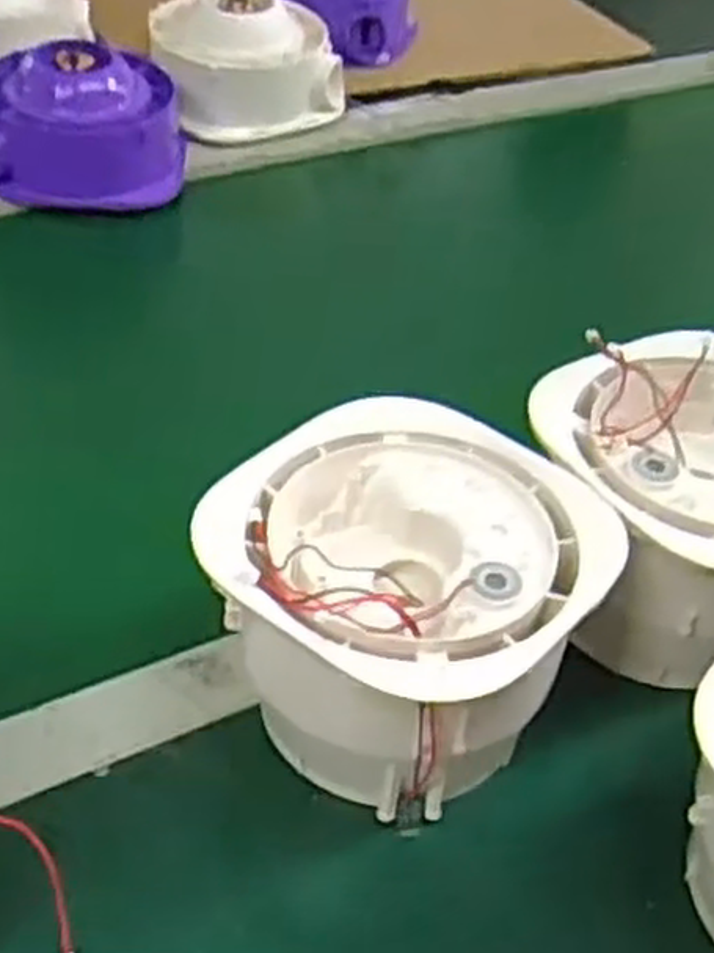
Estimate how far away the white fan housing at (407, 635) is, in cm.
46.0
